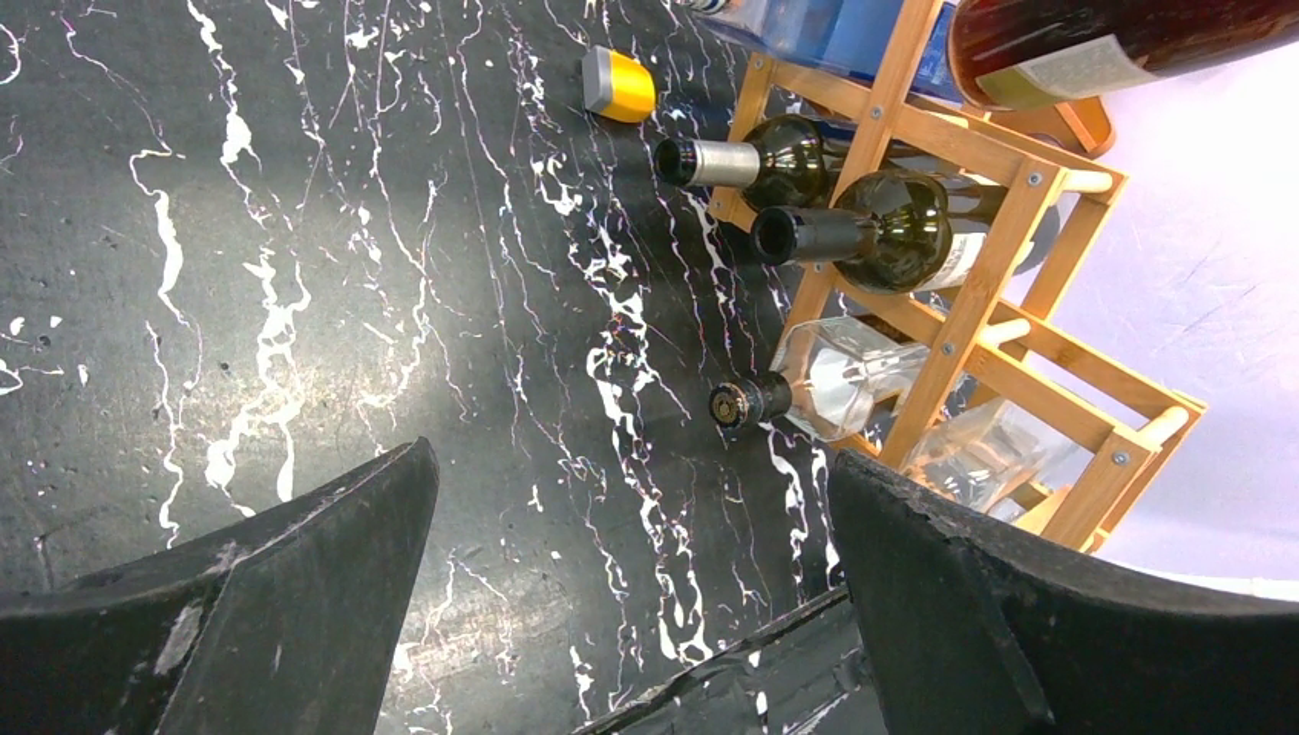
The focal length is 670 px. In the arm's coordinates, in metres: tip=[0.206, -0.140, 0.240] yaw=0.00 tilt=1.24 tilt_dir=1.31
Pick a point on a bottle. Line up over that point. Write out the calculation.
Bottle: at (841, 366)
Going straight down, the gripper lands at: (347, 510)
Error right in the picture ≈ 0.264 m
Error up in the picture ≈ 0.097 m
Picture right, in the arm's axes = (cos(yaw), sin(yaw)) = (cos(0.00), sin(0.00)) = (1.000, 0.000)
Picture up, in the arm's axes = (-sin(yaw), cos(yaw)) = (0.000, 1.000)
Move = error right · picture right + error up · picture up = 0.264 · (1.000, 0.000) + 0.097 · (0.000, 1.000) = (0.264, 0.097) m
Goal = tip + move = (0.206, -0.140) + (0.264, 0.097) = (0.470, -0.043) m
Length of the move = √(0.264² + 0.097²) = 0.281 m
Already lined up (within 0.02 m)? 0.281 ≥ 0.02, so no
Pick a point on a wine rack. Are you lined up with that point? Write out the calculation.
Wine rack: at (981, 340)
Going straight down, the gripper lands at: (347, 510)
Error right in the picture ≈ 0.299 m
Error up in the picture ≈ 0.102 m
Picture right, in the arm's axes = (cos(yaw), sin(yaw)) = (cos(0.00), sin(0.00)) = (1.000, 0.000)
Picture up, in the arm's axes = (-sin(yaw), cos(yaw)) = (0.000, 1.000)
Move = error right · picture right + error up · picture up = 0.299 · (1.000, 0.000) + 0.102 · (0.000, 1.000) = (0.299, 0.102) m
Goal = tip + move = (0.206, -0.140) + (0.299, 0.102) = (0.505, -0.038) m
Length of the move = √(0.299² + 0.102²) = 0.316 m
Lined up (within 0.02 m)? 0.316 ≥ 0.02, so no
